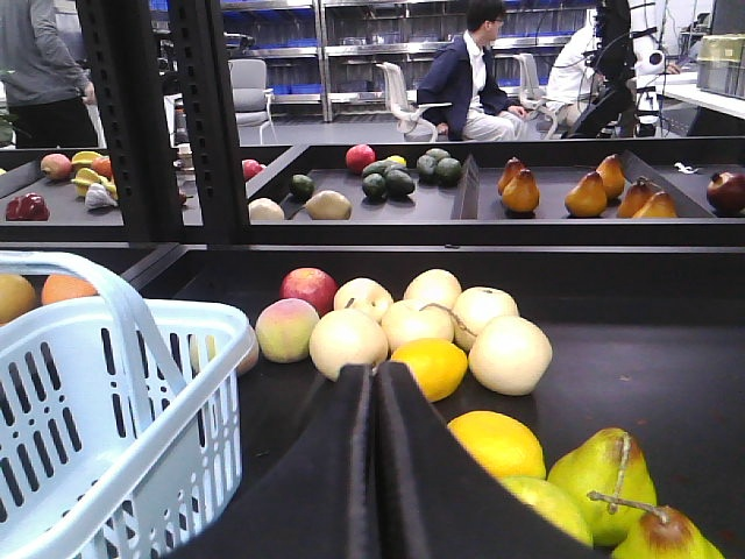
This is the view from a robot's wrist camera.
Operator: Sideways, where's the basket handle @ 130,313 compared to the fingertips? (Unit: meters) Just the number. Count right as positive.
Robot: -0.128
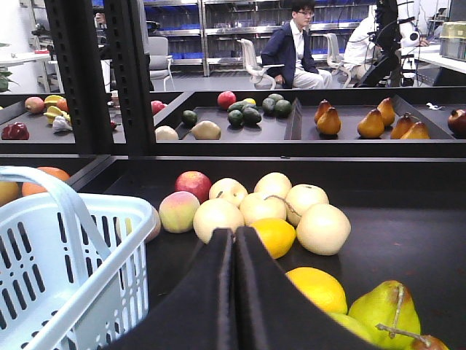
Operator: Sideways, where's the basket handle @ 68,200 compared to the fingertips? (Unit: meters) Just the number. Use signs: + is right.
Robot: -0.131
